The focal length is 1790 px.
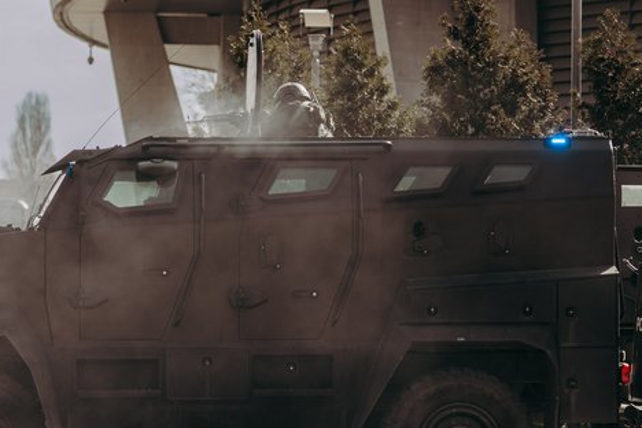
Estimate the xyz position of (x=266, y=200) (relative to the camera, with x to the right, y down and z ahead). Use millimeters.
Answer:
(-399, -96, 13198)

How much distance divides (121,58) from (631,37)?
89.3 feet

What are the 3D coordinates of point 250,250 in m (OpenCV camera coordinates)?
(-0.52, 0.27, 13.16)

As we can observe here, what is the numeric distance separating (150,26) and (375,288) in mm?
35624

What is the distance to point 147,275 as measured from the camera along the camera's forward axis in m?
13.0

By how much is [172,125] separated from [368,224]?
34.7 m

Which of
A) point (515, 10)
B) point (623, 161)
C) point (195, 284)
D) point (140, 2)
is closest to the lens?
point (195, 284)

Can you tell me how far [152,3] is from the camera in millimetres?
46149

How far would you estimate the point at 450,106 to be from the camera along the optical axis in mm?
23207

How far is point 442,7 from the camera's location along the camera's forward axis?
3546 centimetres

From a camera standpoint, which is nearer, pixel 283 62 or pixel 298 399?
pixel 298 399

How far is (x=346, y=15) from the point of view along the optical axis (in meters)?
39.7

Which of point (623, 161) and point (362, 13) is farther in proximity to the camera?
point (362, 13)

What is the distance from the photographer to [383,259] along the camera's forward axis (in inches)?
523

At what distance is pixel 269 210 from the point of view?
13.2 m

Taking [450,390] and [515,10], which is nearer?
[450,390]

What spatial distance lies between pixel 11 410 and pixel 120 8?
35.5 m

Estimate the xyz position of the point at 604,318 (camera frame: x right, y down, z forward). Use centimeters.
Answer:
(212, 79, 1347)

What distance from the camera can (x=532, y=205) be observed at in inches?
530

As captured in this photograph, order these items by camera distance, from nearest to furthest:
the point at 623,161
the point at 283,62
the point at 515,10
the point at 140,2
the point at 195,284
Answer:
1. the point at 195,284
2. the point at 623,161
3. the point at 283,62
4. the point at 515,10
5. the point at 140,2

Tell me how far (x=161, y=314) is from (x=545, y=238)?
9.60ft

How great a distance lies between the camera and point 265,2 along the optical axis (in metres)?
43.8

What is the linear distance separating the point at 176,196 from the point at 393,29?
2253 centimetres
